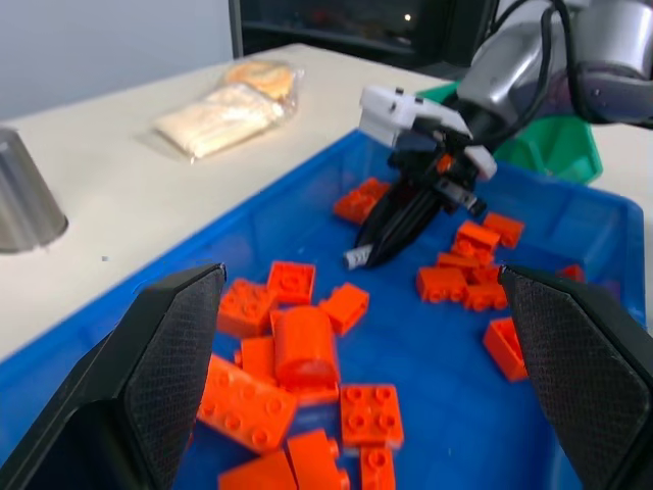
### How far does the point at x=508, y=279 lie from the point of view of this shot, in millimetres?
99 millimetres

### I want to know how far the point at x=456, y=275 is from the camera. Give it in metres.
0.279 metres

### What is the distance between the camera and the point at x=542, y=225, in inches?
12.7 inches

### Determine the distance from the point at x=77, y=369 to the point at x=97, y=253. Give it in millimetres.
289 millimetres

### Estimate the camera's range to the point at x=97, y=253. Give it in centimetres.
31.4 centimetres

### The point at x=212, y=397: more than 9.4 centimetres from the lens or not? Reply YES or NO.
YES

